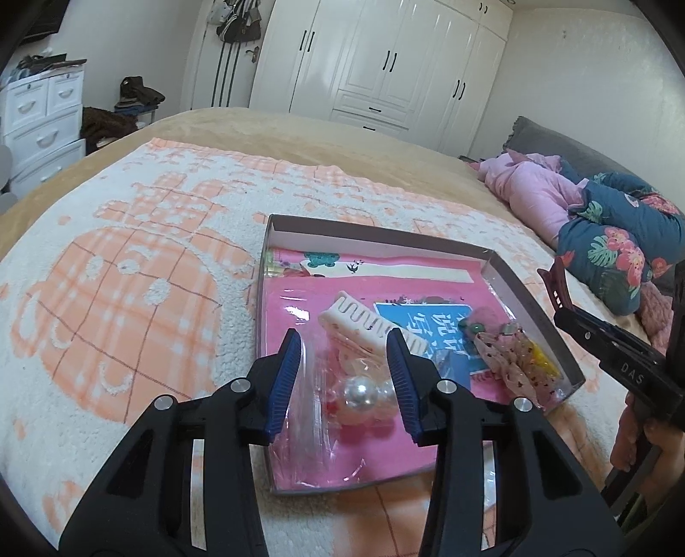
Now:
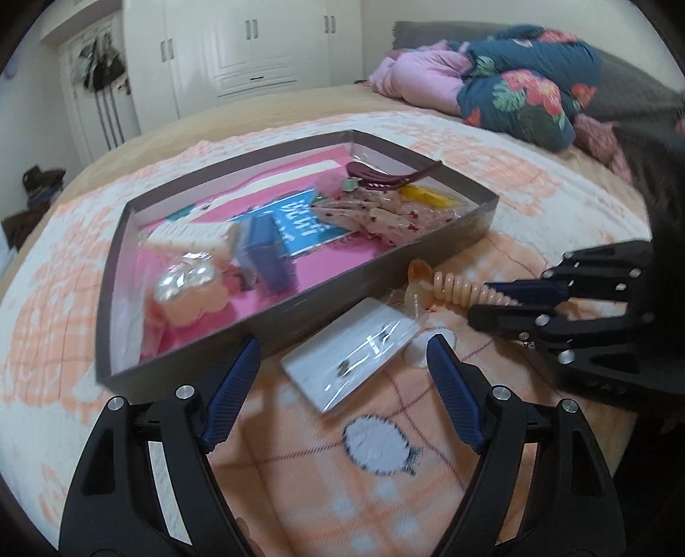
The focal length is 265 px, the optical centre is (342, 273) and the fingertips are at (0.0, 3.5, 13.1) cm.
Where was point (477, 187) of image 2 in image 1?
[573, 364]
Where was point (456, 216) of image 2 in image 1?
[560, 393]
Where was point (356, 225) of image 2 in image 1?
[497, 368]
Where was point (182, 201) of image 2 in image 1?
[326, 245]
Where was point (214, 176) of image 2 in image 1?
[366, 237]
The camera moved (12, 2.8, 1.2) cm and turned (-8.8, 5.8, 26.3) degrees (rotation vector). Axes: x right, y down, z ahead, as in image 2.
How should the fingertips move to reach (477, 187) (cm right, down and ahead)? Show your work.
Same point in image 1: (573, 364)
Lens distortion: too large to triangulate
Estimated depth ~ 20.6 cm
Right of the camera ~ 12.1 cm
Down from the camera ~ -7.7 cm
Offset = (right, down, depth) - fingertips = (12.1, -7.7, 20.6) - (0.0, 3.5, 13.1) = (12.1, -11.2, 7.5) cm
Between the fingers? no
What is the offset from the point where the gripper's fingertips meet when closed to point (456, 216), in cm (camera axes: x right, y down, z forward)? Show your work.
Same point in image 1: (560, 393)
Lens distortion: too large to triangulate
Estimated depth ~ 18.7 cm
Right of the camera ~ 8.8 cm
Down from the camera ~ -4.4 cm
Offset = (right, down, depth) - fingertips = (8.8, -4.4, 18.7) - (0.0, 3.5, 13.1) = (8.8, -7.9, 5.6) cm
Between the fingers? no
